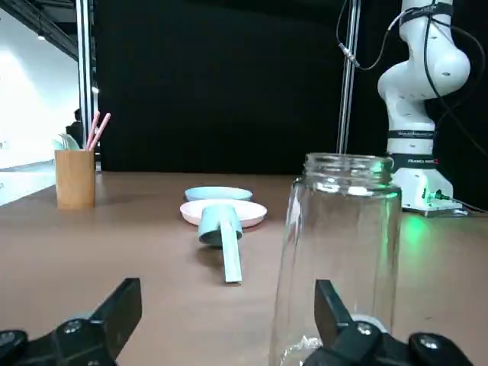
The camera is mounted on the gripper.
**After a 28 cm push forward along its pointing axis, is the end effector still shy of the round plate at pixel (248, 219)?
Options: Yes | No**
Yes

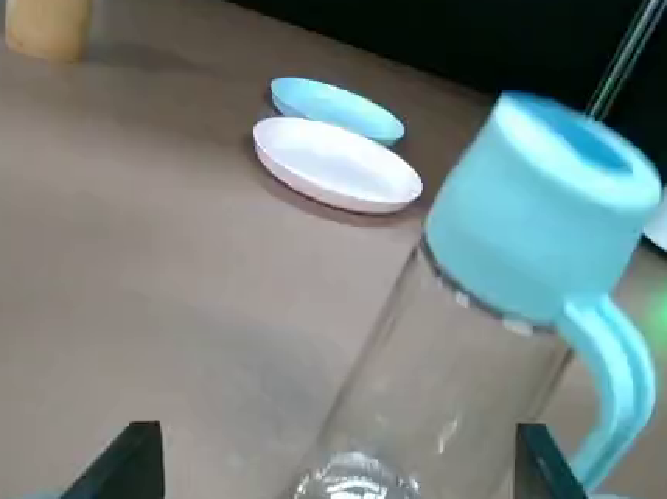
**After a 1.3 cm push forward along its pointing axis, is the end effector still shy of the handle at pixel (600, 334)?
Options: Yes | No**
Yes

